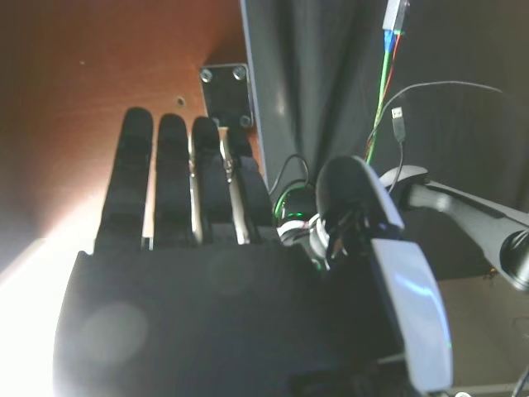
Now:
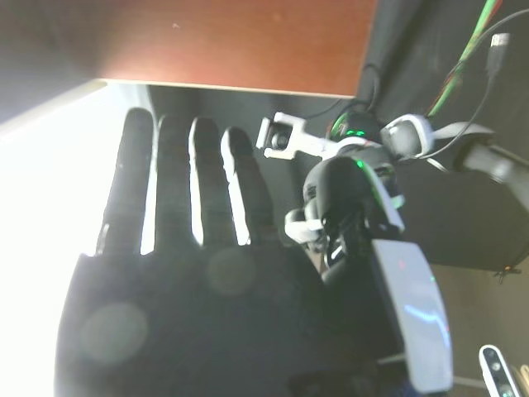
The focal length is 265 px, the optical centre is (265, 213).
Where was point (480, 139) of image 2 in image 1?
[417, 179]
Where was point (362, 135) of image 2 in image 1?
[301, 216]
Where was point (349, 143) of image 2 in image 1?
[289, 228]
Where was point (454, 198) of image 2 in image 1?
[421, 220]
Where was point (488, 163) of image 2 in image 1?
[430, 199]
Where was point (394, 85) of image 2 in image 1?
[336, 137]
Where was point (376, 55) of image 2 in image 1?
[312, 117]
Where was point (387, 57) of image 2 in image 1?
[322, 116]
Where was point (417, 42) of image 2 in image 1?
[345, 99]
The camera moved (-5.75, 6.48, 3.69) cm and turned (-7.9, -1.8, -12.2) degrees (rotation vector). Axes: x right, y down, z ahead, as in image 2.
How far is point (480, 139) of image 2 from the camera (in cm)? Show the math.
Match in image 1: (417, 179)
Lens distortion: too large to triangulate
Estimated depth ~ 44.8 cm
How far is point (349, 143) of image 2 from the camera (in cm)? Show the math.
Match in image 1: (289, 228)
Lens distortion: small
Without the rotation = (289, 228) rotated by (7.9, 1.8, 12.2) degrees = (298, 197)
Parallax in y = 197 - 143 = 54 px
Pixels from centre = 197 - 213 = -16 px
Depth = (focal length * move down - pixels from centre * move ahead) / parallax = (265 * 6.48 - (-16) * 3.69) / 54 = (1717.2 - (-59.04)) / 54 = 1776.24 / 54 = 32.9 cm
